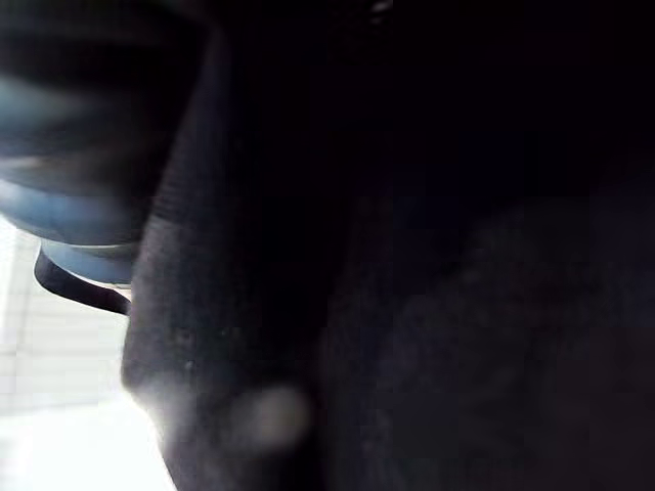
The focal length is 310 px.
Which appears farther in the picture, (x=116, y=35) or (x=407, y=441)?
(x=407, y=441)

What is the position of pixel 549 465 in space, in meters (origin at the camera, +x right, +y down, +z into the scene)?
(0.045, 0.041, 0.060)

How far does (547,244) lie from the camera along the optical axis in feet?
0.234

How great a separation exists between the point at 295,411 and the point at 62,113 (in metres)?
0.126

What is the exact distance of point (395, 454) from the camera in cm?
8.2

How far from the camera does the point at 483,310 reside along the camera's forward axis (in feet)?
0.200

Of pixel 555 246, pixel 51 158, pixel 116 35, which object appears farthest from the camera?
pixel 51 158

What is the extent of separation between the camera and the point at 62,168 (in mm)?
115

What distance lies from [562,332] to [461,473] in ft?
0.116

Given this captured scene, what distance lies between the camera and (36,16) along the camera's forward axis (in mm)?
74

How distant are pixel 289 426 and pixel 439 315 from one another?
0.060 m

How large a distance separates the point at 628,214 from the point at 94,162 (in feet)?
0.530

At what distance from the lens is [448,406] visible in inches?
2.44

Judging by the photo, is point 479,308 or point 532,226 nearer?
point 479,308

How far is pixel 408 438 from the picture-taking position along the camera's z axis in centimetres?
8.2

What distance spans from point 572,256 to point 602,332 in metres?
0.017

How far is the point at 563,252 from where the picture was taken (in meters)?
0.066

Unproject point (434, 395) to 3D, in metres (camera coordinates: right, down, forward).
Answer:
(0.024, 0.028, 0.063)

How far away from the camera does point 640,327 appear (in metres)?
0.045

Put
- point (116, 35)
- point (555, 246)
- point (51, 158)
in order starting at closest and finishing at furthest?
point (116, 35) < point (555, 246) < point (51, 158)

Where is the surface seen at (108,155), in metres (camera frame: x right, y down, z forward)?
(-0.075, -0.036, 0.110)

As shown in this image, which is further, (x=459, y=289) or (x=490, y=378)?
(x=459, y=289)

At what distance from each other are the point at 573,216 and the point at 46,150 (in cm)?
17.1
